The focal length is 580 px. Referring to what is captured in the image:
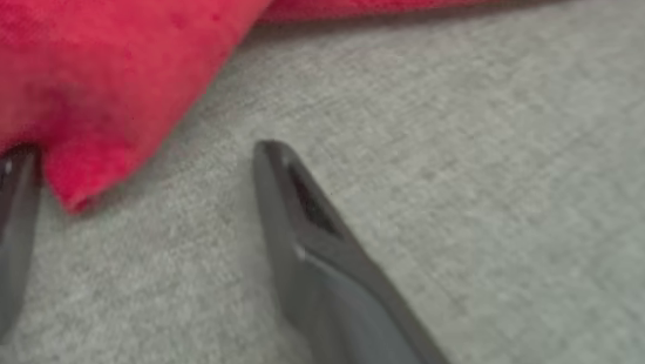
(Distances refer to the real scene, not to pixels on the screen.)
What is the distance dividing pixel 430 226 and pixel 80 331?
0.190ft

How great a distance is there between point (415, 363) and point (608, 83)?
0.234 ft

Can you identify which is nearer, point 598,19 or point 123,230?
point 123,230

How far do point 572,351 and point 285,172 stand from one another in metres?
0.05

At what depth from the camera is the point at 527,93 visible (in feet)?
0.41

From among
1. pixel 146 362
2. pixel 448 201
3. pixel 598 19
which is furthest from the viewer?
pixel 598 19

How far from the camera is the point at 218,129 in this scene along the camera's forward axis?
4.99 inches

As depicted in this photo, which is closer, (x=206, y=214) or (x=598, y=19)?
(x=206, y=214)

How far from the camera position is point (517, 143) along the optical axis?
0.12 m

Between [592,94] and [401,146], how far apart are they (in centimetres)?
4.1

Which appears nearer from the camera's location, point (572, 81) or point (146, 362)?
point (146, 362)

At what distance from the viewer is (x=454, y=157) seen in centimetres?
11.2

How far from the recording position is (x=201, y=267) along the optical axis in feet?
0.30

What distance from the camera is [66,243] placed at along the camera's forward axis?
96 mm

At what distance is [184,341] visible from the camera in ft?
0.28

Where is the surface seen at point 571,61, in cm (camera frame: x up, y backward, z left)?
(2.5, -13.0, -4.8)

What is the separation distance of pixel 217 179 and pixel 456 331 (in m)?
0.05

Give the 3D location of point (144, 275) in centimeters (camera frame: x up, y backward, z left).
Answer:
(-1.5, -9.0, 2.8)

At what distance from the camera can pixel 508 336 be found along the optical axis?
0.10 m

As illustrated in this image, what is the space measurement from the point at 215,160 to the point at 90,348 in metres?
0.05

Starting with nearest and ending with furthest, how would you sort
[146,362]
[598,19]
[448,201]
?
1. [146,362]
2. [448,201]
3. [598,19]

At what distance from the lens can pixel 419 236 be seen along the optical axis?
0.331ft

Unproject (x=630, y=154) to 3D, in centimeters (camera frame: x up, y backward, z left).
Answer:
(0.5, -11.9, -5.3)
